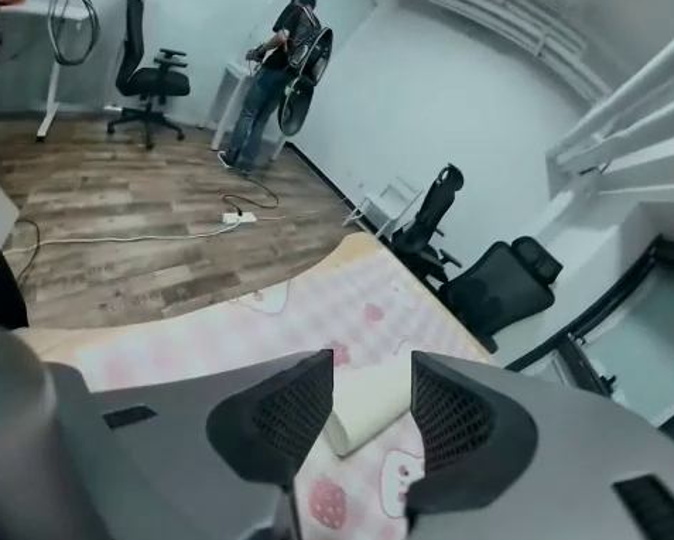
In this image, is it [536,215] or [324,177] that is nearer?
[536,215]

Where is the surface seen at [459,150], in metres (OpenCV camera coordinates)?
(1.240, -1.225, 1.745)

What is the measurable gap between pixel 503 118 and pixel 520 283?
1.770 m

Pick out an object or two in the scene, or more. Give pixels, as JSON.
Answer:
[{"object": "case", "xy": [369, 406]}]

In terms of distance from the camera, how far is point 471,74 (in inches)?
55.26

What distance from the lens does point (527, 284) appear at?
3.012 feet

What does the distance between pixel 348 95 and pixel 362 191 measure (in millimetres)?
1309

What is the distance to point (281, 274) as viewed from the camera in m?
1.381

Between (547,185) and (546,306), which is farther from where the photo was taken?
(547,185)

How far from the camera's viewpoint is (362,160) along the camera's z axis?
237.8 cm

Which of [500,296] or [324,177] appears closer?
[500,296]

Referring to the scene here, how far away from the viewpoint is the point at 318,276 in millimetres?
342

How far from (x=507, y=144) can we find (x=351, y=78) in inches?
82.49

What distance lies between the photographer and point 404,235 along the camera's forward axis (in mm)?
1656

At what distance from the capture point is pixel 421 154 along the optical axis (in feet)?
6.485

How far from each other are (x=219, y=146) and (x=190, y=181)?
0.746m

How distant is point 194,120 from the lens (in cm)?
178.3

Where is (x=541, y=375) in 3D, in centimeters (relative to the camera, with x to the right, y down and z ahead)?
(117.2, 68.0, 86.5)
